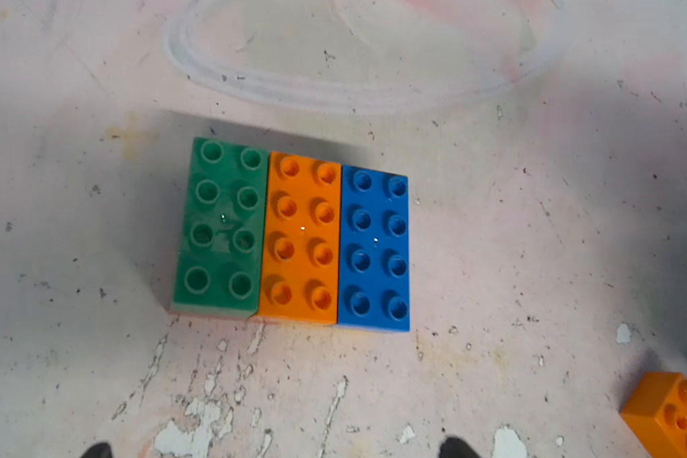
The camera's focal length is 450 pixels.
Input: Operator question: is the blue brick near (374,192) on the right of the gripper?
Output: Yes
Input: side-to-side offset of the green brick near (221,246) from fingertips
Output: Left by 0.022 metres
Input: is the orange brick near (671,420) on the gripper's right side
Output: Yes
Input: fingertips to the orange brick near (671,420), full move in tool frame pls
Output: Right by 0.194 metres, then down by 0.107 metres, then forward by 0.088 metres
